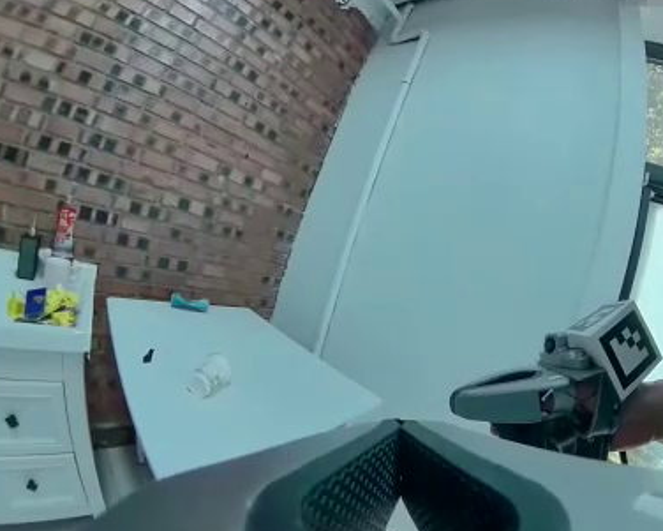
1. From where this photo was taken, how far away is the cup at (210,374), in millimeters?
Approx. 546 mm
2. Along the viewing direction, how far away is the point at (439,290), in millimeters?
Approx. 846 mm
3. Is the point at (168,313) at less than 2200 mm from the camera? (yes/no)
Yes
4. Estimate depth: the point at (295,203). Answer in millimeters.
Approx. 1396 mm
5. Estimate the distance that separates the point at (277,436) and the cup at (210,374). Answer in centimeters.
Approx. 19.2 cm
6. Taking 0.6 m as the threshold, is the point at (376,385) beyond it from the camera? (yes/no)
Yes
